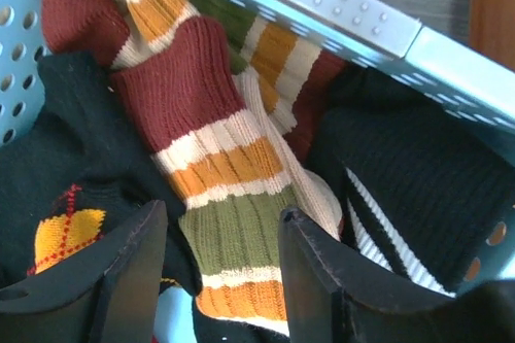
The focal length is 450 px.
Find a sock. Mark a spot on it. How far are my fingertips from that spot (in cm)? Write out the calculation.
Where the fingertips would meet: at (218, 212), depth ≈ 14.9 cm
Sock: at (427, 189), depth ≈ 14.5 cm
Ahead = object depth - fingertip depth = 14.5 - 14.9 = -0.4 cm
Right of the fingertips ≈ 6.8 cm
Down from the fingertips ≈ -0.8 cm
Straight-line distance = √(ahead² + right² + down²) = √((-0.4)² + 6.8² + (-0.8)²) = 6.9 cm
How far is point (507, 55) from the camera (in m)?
0.16
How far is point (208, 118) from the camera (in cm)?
16.2
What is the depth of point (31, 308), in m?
0.06
